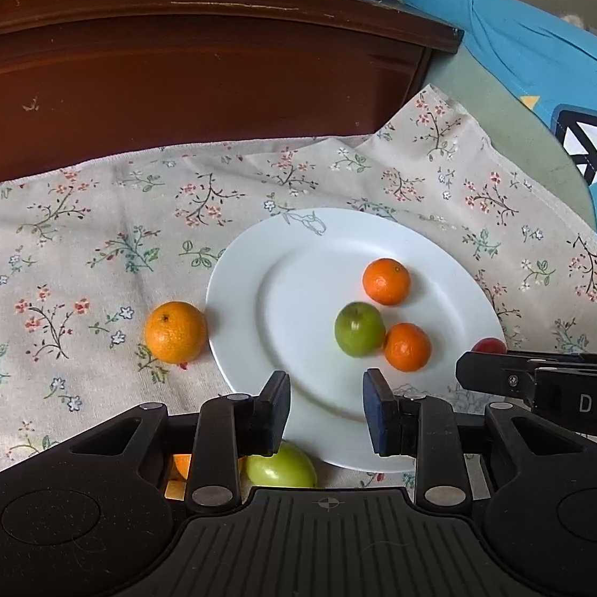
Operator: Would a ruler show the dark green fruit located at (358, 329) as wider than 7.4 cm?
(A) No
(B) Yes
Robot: A
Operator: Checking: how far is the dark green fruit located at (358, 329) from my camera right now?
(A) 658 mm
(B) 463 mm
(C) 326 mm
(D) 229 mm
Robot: D
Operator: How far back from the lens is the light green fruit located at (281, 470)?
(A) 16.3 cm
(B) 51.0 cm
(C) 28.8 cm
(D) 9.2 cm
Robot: A
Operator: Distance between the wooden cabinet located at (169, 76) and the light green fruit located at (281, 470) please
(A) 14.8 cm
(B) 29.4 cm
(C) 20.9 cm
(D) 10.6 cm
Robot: B
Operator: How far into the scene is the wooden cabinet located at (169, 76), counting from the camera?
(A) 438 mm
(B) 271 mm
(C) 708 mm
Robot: B
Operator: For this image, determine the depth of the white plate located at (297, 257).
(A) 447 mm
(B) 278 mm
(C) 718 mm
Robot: B
